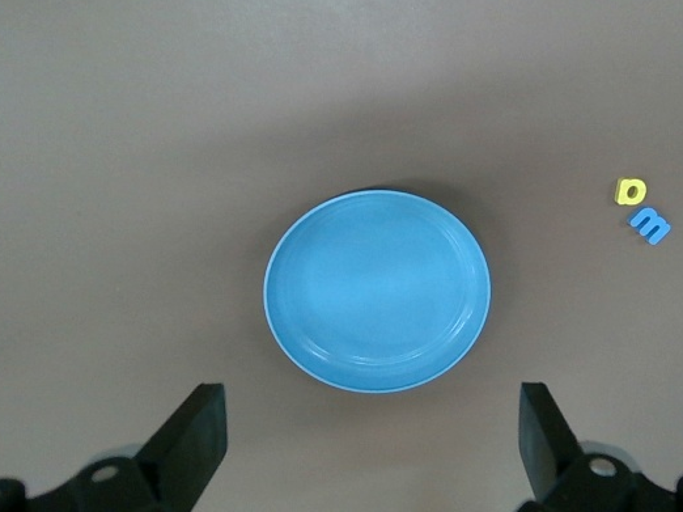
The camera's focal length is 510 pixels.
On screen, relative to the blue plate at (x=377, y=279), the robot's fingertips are lower.
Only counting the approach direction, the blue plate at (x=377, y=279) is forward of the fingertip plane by 29.4 cm.
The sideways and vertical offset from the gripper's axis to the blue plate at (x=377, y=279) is 1.6 cm left and 3.2 cm down.
